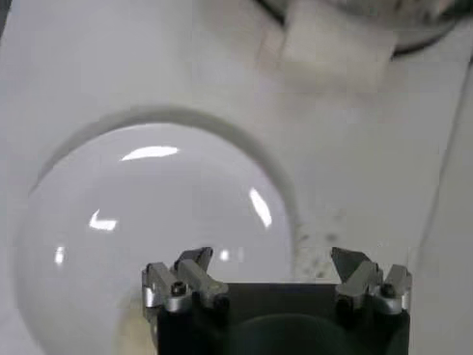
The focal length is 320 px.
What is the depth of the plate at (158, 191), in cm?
35.0
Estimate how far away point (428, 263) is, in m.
0.470
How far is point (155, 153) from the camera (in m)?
0.373
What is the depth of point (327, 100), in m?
0.434
